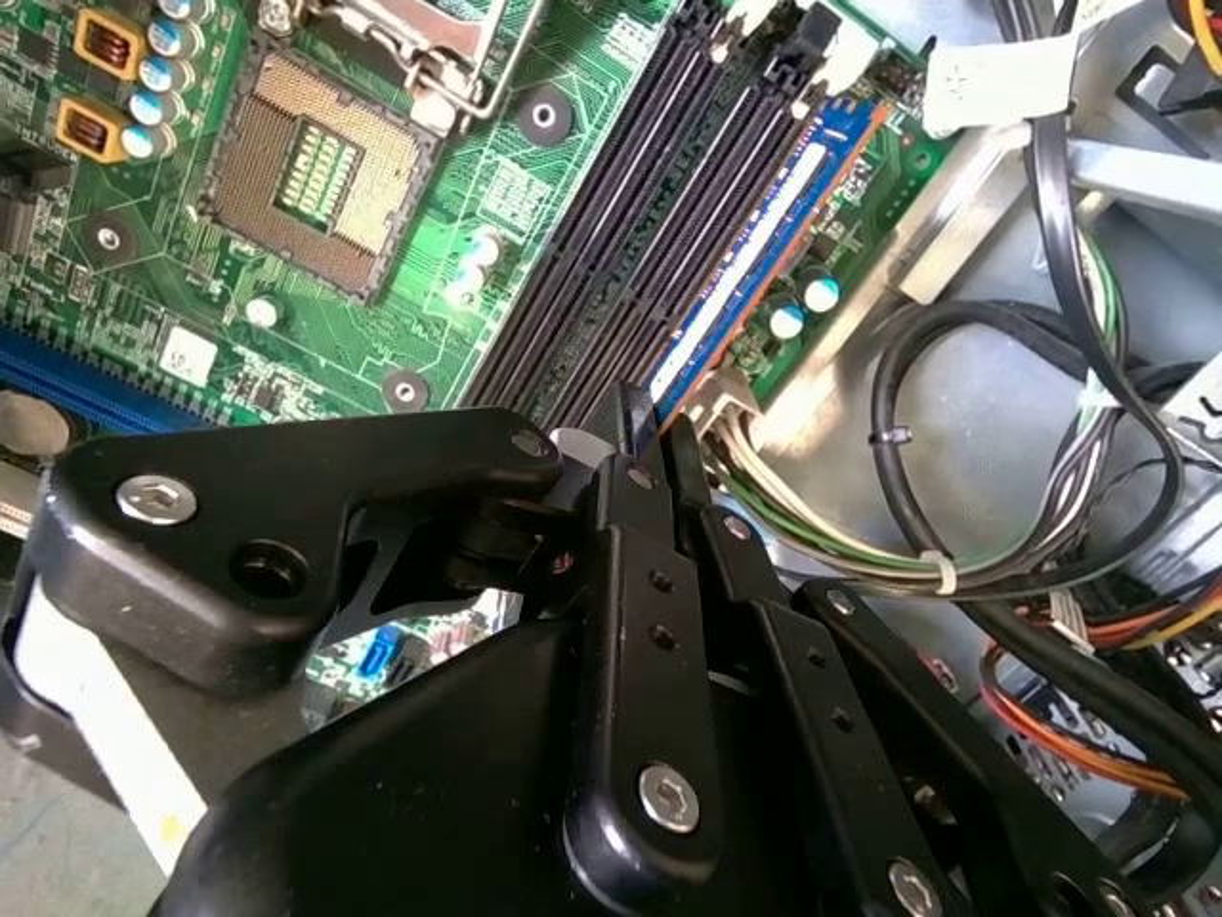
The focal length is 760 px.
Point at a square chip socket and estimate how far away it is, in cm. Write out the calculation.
Pixel: (316, 172)
Opposite edges: (226, 123), (407, 221)
Span in the image = √((407 − 226)² + (221 − 123)²) = 206 px
Real span ≈ 4.3 cm
Distance = focal length × real span / span in the image = 760 × 4.3 / 206 = 15.9 cm
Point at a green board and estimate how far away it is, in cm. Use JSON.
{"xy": [104, 306], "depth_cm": 18.3}
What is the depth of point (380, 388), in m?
0.193
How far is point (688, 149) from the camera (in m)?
0.162
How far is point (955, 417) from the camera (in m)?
0.210
